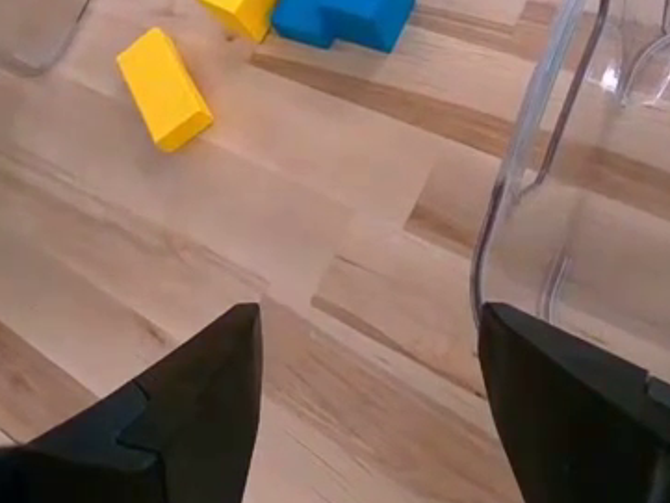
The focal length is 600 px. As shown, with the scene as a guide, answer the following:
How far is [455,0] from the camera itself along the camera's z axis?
270 mm

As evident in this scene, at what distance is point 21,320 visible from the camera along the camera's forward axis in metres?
0.315

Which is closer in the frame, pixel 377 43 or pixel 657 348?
pixel 657 348

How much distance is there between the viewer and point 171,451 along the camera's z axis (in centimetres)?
6.1

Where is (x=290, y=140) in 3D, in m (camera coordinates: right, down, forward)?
(-0.021, -0.053, 0.283)

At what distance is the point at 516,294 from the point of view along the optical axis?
0.237 meters

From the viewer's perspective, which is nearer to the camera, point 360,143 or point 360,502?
point 360,502

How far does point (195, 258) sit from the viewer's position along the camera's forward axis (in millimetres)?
287

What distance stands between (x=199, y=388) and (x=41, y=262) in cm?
28.4

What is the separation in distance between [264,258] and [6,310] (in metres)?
0.153

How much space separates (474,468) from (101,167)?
0.235 meters

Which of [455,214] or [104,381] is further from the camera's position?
[104,381]

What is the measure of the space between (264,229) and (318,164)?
0.039 metres

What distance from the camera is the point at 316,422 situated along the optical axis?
25.3 cm

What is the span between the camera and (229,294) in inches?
10.94

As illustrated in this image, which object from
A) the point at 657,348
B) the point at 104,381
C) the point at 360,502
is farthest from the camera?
the point at 104,381

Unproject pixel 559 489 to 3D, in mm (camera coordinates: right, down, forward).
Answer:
(29, 31, 80)

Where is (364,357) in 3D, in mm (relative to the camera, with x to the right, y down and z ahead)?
(12, 43, 252)

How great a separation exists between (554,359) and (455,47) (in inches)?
8.40

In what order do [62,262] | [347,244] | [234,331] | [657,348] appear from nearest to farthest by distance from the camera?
[234,331] < [657,348] < [347,244] < [62,262]

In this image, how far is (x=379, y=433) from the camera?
244 mm

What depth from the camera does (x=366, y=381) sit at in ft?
0.819

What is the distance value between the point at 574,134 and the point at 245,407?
19.8 centimetres
